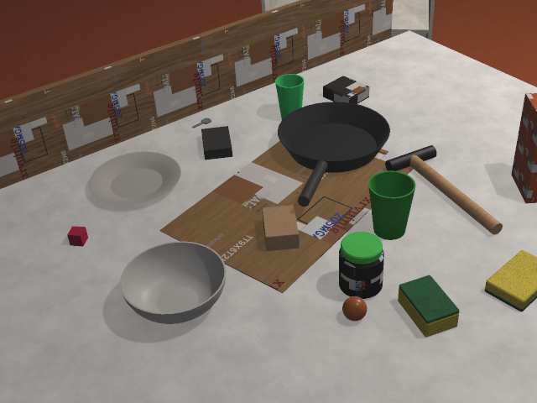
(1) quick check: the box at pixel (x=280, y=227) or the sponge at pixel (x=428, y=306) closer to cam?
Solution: sponge
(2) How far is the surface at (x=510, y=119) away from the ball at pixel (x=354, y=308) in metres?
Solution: 0.73
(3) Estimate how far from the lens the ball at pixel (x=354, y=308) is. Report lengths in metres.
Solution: 1.18
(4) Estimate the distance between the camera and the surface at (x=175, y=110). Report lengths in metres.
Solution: 1.84
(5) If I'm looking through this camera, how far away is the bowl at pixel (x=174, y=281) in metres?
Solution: 1.30
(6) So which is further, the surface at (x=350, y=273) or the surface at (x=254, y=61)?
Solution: surface at (x=254, y=61)
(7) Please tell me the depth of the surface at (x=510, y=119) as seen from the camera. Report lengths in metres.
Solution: 1.67
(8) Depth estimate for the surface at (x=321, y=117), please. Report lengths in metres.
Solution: 1.68
